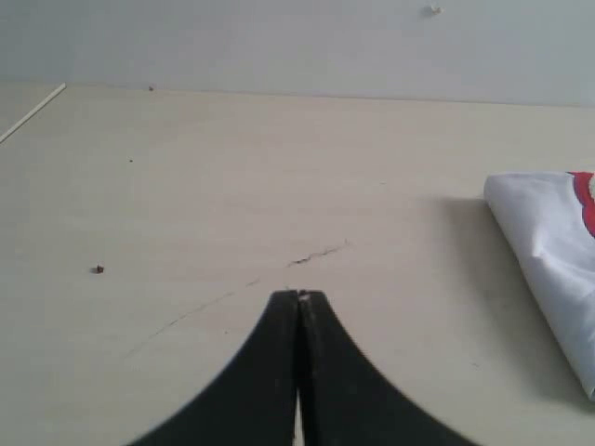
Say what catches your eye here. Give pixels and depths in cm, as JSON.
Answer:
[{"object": "white T-shirt", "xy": [548, 241], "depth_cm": 36.8}, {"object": "red logo", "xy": [586, 191], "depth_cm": 40.1}, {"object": "thin dark scratch", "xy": [315, 252], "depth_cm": 39.6}]

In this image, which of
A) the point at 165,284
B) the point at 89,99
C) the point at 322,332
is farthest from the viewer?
the point at 89,99

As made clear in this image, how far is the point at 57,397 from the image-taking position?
0.283 meters

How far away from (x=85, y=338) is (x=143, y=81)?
0.452 meters

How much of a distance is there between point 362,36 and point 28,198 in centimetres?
44.5

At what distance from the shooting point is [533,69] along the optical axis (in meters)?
0.637

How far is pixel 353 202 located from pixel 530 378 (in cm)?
21.7

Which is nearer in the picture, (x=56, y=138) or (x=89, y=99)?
(x=56, y=138)

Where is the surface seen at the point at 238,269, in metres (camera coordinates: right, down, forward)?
(-0.047, 0.056, 0.375)

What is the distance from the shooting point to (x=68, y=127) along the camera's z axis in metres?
0.570

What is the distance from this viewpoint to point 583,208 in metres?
0.392

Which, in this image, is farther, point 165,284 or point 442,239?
point 442,239

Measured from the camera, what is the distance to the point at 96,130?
56.7 cm

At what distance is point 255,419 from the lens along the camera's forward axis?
0.210 feet

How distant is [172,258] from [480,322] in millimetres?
246

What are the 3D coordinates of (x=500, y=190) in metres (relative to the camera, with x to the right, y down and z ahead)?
(0.190, -0.011, 0.428)

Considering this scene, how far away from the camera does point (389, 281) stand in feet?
1.213

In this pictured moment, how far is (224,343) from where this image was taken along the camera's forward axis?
31.7cm
